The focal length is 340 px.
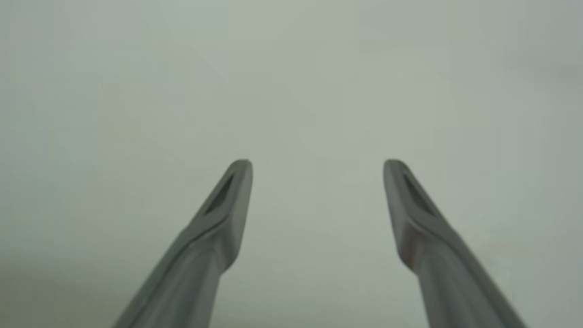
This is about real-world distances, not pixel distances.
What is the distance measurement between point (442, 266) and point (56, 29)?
2.530ft

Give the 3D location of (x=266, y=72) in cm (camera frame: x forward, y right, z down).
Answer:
(58.6, -4.4, -16.3)

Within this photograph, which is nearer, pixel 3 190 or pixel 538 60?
pixel 538 60

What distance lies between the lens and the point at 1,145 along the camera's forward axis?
2.186 feet

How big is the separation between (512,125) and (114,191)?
0.737m

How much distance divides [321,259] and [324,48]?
1.257 ft

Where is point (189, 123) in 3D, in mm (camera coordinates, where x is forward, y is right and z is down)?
(615, -184, -75)

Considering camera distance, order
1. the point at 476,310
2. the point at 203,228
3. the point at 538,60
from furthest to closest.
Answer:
the point at 538,60 > the point at 203,228 > the point at 476,310

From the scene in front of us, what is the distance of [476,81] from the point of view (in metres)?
0.544

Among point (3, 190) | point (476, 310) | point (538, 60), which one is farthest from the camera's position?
point (3, 190)

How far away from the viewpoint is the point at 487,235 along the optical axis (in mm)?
579

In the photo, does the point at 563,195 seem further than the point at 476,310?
Yes

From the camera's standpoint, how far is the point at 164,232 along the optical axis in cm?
64.8

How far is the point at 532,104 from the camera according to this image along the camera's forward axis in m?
0.538

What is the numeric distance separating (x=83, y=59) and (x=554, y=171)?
34.48 inches

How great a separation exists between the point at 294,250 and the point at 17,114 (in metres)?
0.592

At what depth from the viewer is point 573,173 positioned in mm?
545

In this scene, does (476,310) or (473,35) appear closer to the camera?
(476,310)

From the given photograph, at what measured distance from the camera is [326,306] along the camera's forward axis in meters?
0.634

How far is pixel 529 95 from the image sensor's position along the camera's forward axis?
53.6 centimetres

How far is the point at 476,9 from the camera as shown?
52.6cm

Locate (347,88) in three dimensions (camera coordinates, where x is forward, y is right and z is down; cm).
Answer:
(57.3, 9.8, -13.2)

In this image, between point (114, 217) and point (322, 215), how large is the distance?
1.307ft
